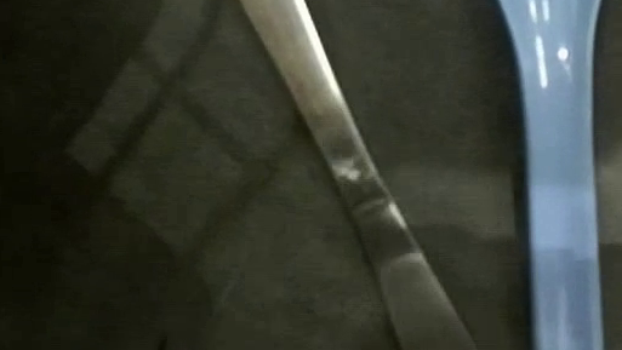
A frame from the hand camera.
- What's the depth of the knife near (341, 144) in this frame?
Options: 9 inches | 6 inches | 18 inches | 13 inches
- 9 inches
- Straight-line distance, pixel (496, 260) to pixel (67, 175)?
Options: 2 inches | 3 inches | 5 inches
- 5 inches
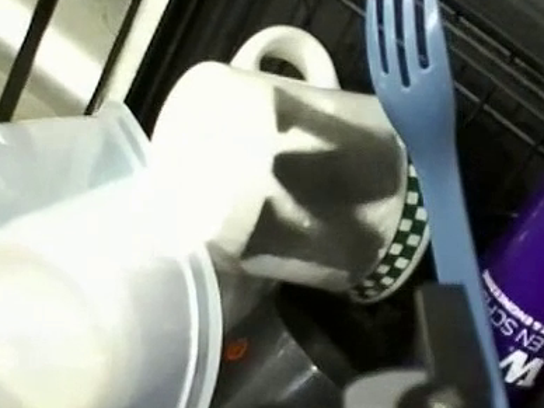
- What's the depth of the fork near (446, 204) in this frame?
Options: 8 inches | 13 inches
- 13 inches
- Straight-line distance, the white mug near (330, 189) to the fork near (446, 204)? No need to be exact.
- 2 inches
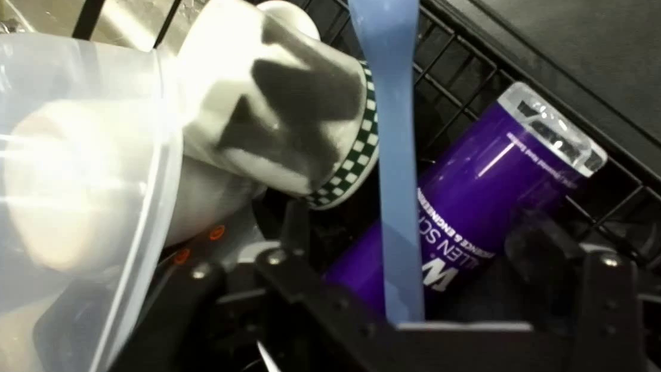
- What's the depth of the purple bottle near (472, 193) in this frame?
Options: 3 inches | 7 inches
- 7 inches
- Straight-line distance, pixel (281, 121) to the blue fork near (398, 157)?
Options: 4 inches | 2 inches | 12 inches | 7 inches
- 2 inches
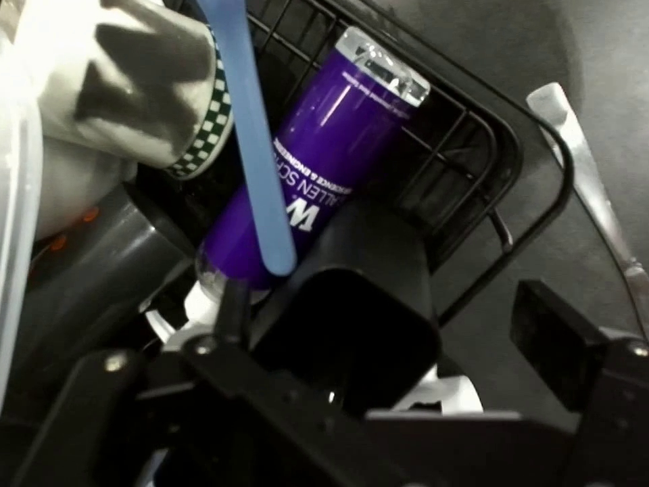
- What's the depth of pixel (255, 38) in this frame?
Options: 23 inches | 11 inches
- 11 inches
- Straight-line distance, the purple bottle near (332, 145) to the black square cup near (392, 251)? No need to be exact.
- 2 inches
